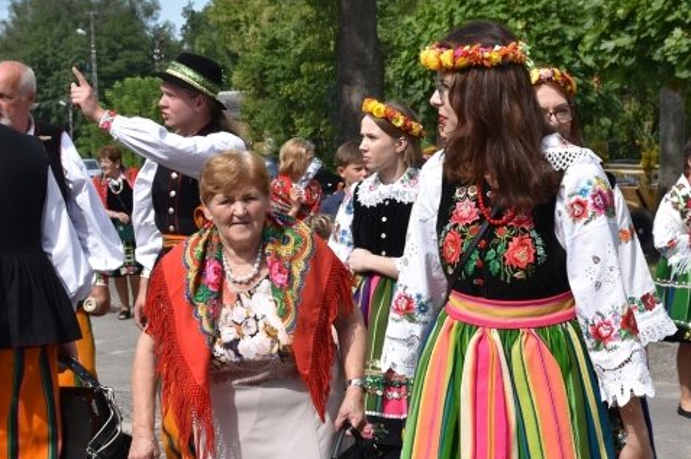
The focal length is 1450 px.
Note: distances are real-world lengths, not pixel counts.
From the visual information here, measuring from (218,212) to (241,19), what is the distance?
4961 centimetres

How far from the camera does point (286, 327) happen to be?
4564 millimetres

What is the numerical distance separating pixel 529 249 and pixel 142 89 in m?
58.7

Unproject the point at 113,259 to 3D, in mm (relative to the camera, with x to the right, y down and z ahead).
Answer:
(-867, 113, 5505)

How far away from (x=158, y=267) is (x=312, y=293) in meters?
0.50

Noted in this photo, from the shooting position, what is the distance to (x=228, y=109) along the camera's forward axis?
6629 mm

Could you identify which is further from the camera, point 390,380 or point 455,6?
point 455,6

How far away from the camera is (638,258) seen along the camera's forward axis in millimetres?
3845

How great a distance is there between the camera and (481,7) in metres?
18.9

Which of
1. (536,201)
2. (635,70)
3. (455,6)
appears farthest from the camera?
(455,6)

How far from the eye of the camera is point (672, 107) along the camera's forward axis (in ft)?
65.0

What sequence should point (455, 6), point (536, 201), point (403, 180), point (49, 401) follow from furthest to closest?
point (455, 6) > point (403, 180) > point (49, 401) > point (536, 201)

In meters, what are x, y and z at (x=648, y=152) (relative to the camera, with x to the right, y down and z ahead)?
(6.02, -1.52, 28.55)

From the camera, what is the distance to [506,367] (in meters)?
3.79

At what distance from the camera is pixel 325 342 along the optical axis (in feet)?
15.2

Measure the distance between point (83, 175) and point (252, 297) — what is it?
1360 mm

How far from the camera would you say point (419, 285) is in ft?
13.3

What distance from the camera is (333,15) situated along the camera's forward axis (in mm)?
21028

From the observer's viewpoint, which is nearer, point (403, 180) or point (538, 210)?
point (538, 210)

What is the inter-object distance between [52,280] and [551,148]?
6.68 feet

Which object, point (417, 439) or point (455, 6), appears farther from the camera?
point (455, 6)

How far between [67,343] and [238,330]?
2.82 ft

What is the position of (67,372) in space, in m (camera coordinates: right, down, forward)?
(-1.10, 0.56, 5.83)
